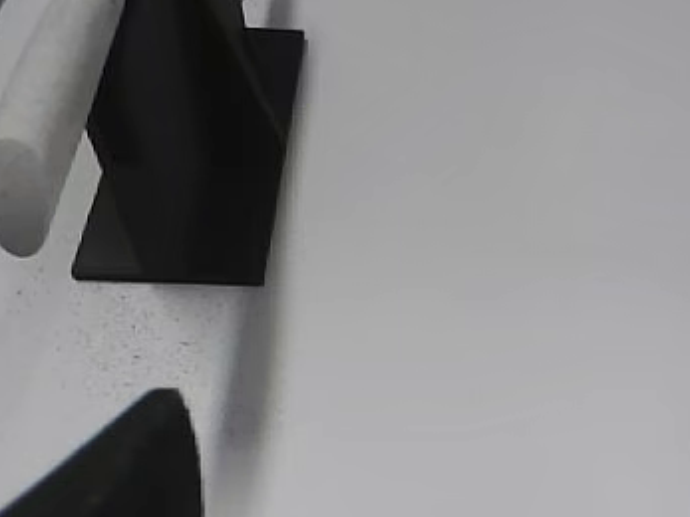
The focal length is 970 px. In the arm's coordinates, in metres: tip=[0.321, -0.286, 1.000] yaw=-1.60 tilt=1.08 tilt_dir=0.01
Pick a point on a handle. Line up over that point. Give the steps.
Handle: pixel (42, 110)
Going straight down, the gripper lands: below the picture
Offset right in the picture ≈ -0.112 m
Offset up in the picture ≈ 0.137 m
Picture right, in the arm's axes = (cos(yaw), sin(yaw)) = (cos(-1.60), sin(-1.60)) = (-0.029, -1.000)
Picture up, in the arm's axes = (-sin(yaw), cos(yaw)) = (1.000, -0.029)
Move = offset right × picture right + offset up × picture up = -0.112 × (-0.029, -1.000) + 0.137 × (1.000, -0.029) = (0.140, 0.108) m
New position = tip + move = (0.321, -0.286) + (0.140, 0.108) = (0.461, -0.178) m
Distance to move = √(0.140² + 0.108²) = 0.177 m
Already lined up (within 0.02 m)? 0.177 ≥ 0.02, so no
